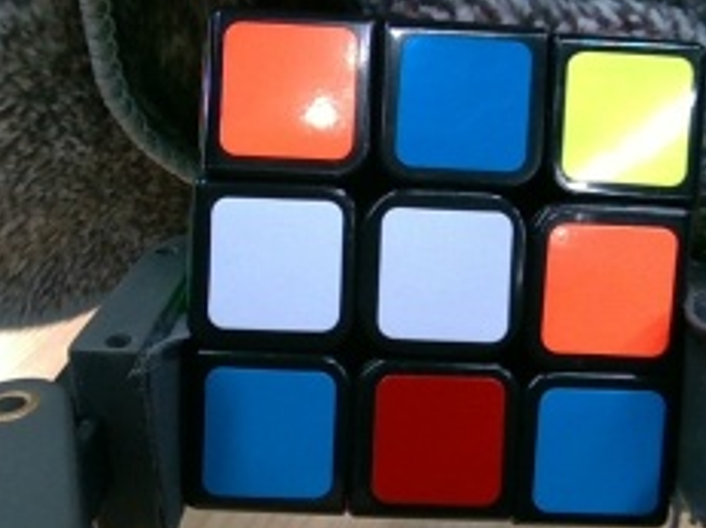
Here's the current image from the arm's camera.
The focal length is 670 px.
From the camera's viewpoint, the closer of the spot at pixel (585,102) and the spot at pixel (151,218) is the spot at pixel (585,102).
The estimated depth of the puzzle cube @ (447,267) from the camera is 8 centimeters.
As the crow flies, the spot at pixel (401,123) to the puzzle cube @ (447,267) is 2 centimeters.
From the look of it, the spot at pixel (401,123) is 8 centimeters from the camera.
The segment joining the spot at pixel (680,425) and the spot at pixel (218,453) has a length of 6 centimeters.
The range from the camera to the spot at pixel (218,453) is 8 centimeters.
